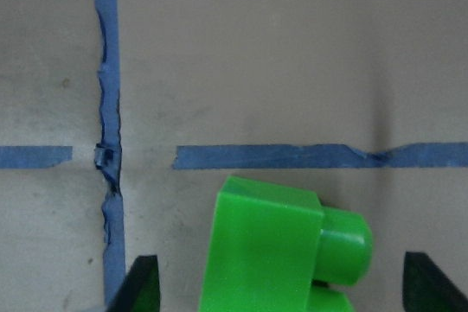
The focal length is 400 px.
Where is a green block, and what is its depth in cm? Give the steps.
Location: (277, 241)
Edge pixels: (209, 250), (362, 274)
Size in the image = sqrt((362 - 209)^2 + (274 - 250)^2) = 155 px
Actual size ≈ 5.6 cm
Distance = focal length * actual size / size in the image = 400 * 5.6 / 155 = 14.5 cm
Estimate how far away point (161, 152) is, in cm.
17.4
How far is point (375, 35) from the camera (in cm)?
16.5
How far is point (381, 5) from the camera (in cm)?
16.5
